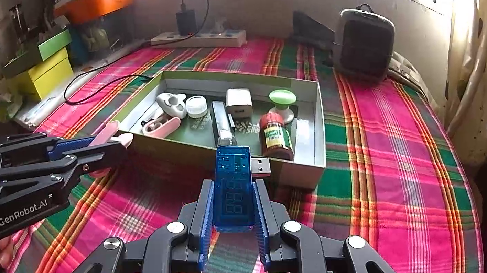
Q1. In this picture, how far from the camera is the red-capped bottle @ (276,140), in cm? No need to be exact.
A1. Around 19 centimetres.

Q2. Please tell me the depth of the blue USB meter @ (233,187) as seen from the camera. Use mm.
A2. Around 118 millimetres.

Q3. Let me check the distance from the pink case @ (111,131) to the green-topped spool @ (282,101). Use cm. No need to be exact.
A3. Around 18 centimetres.

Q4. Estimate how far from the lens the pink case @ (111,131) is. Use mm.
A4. Around 150 millimetres.

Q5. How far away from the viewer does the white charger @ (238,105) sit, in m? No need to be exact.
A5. Around 0.26 metres.

